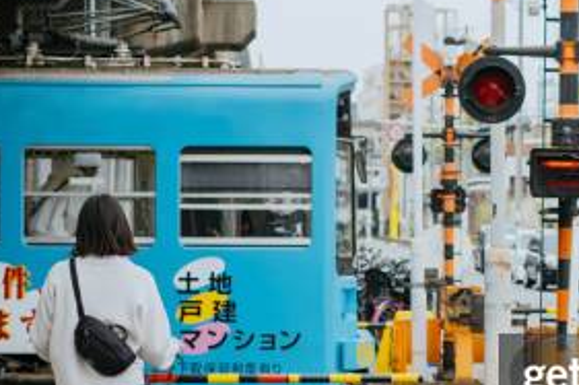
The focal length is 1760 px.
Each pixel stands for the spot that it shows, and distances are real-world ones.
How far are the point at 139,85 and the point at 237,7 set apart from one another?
1269 cm

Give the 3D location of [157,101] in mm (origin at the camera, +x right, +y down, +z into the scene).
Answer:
(-1173, -807, 15829)

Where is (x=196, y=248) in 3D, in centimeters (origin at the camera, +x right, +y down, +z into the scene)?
(-83, 50, 1575)

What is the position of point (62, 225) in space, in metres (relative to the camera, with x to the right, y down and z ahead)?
(-2.01, 0.30, 15.79)

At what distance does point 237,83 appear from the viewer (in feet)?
52.1

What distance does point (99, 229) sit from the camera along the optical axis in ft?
25.3

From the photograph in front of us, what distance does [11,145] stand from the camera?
15736 mm

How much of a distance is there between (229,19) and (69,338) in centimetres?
2082

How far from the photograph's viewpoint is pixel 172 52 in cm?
2775

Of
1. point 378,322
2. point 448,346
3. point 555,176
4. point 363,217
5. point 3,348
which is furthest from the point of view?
point 363,217

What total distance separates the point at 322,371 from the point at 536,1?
4.60 m

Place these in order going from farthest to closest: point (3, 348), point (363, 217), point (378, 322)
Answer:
1. point (363, 217)
2. point (378, 322)
3. point (3, 348)

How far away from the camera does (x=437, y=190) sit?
70.9 feet

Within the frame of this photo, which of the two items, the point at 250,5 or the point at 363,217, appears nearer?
the point at 250,5

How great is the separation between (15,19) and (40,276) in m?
5.63

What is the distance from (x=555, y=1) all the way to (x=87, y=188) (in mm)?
5658

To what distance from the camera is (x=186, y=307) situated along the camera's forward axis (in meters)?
15.7

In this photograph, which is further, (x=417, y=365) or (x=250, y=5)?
(x=250, y=5)

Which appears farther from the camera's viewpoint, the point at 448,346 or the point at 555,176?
the point at 448,346

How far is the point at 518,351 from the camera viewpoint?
37.2 ft

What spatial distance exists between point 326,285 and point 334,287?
17 cm

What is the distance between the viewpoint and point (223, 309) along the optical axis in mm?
15778

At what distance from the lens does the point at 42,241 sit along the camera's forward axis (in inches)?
618
